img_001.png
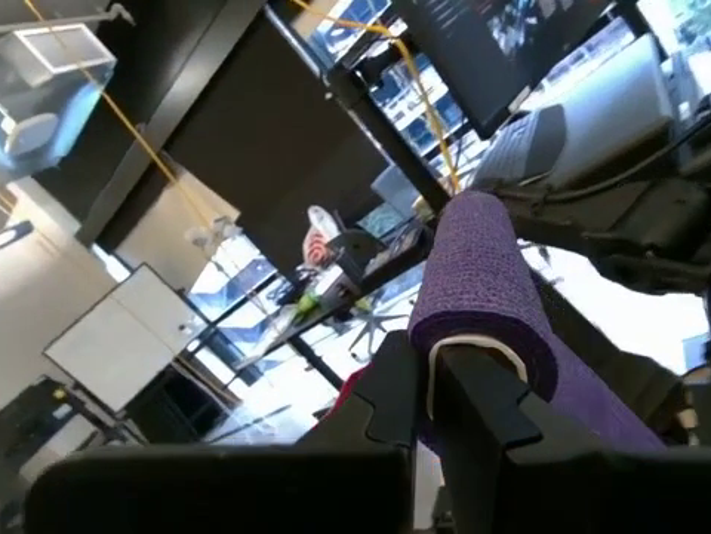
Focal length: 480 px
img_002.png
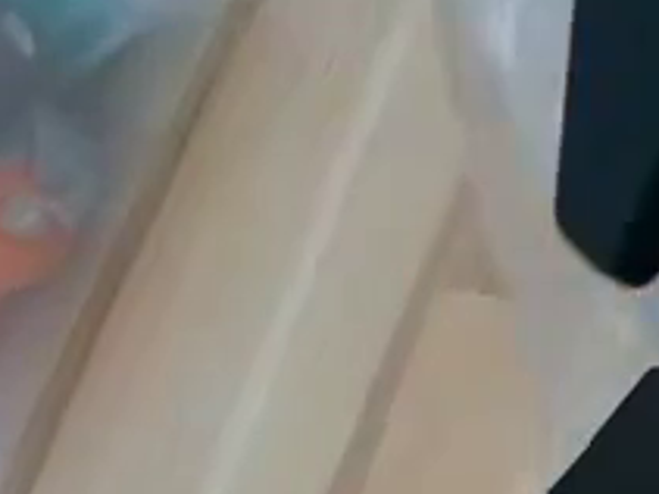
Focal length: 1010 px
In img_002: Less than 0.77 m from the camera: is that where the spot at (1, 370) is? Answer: yes
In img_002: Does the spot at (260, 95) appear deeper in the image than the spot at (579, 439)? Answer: yes
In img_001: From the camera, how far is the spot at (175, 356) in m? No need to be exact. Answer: 4.3 m
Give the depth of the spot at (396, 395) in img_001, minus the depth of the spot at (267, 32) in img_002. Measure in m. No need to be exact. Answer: -0.3 m
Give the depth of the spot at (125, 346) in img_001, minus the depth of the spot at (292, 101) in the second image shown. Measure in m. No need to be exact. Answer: 3.8 m
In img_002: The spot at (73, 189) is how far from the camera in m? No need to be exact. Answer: 0.4 m
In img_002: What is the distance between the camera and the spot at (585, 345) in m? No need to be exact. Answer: 0.3 m
